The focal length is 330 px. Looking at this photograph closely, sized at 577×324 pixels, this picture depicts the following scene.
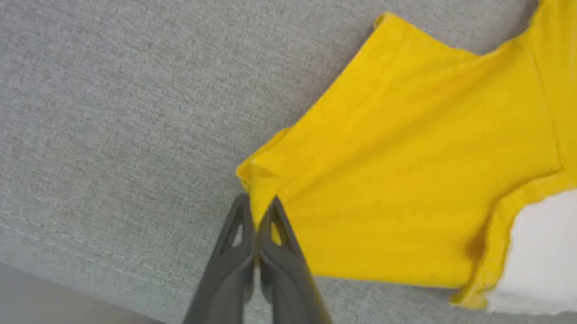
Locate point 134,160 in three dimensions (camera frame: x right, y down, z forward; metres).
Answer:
(-0.066, -0.001, 0.135)

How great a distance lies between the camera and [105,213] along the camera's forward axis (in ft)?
0.435

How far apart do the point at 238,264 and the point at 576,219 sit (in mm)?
185

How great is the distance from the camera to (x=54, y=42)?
0.130 meters

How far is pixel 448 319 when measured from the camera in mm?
166

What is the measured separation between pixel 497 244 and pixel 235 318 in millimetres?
145

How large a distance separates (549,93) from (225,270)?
7.56 inches

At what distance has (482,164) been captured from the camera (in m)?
0.170

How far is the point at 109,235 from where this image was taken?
0.438ft

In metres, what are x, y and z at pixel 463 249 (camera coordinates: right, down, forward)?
(0.082, 0.041, 0.163)

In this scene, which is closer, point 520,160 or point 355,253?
point 355,253

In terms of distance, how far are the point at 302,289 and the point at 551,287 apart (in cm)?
15.9

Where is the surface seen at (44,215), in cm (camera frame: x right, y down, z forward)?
(-10.4, 2.3, 12.8)

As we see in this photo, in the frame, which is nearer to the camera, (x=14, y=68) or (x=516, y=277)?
(x=14, y=68)

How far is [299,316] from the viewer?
0.212 feet

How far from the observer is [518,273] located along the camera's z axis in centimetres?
16.3

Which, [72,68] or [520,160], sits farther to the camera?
[520,160]

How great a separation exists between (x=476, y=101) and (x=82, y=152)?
182 millimetres

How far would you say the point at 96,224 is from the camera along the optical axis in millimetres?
132

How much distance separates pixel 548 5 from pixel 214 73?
0.175 meters

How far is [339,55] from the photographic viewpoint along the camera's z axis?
158mm
